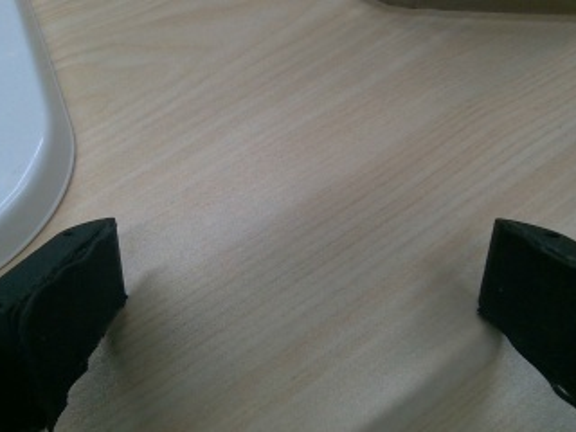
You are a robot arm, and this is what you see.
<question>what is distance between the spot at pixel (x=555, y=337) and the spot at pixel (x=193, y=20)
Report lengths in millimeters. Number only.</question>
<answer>148</answer>
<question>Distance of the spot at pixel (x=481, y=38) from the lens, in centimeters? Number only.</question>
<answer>14.7</answer>
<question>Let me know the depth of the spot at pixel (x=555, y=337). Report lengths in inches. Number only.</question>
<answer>2.9</answer>
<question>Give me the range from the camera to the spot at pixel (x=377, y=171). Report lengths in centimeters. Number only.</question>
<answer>11.9</answer>
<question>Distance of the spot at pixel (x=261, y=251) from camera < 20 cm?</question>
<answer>Yes.</answer>
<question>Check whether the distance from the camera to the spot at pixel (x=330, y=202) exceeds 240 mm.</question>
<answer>No.</answer>
